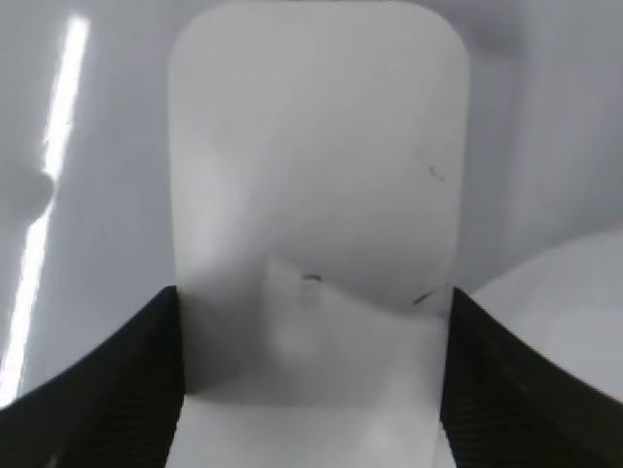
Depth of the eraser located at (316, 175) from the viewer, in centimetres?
Roughly 9.4 centimetres.
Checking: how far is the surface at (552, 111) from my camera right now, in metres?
Roughly 0.114 metres.
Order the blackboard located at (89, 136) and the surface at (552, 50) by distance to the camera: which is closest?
The surface at (552, 50).
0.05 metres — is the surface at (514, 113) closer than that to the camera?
No.
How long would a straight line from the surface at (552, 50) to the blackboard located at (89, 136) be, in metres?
Roughly 0.121 metres.
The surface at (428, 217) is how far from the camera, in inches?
Roughly 3.7 inches.
